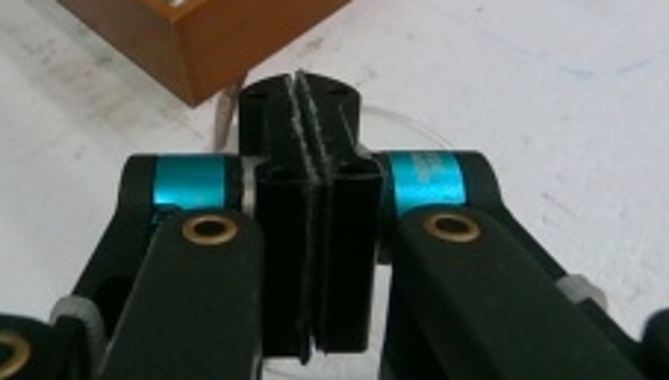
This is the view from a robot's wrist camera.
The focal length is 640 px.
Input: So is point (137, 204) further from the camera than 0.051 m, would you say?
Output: Yes
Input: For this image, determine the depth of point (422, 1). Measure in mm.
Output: It's about 328 mm away.
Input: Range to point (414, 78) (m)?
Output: I'd say 0.295 m.
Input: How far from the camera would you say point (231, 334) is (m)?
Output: Roughly 0.061 m.
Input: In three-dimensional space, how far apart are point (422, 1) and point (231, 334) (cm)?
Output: Looks like 29.3 cm.
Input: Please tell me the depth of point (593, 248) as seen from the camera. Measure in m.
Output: About 0.243 m.
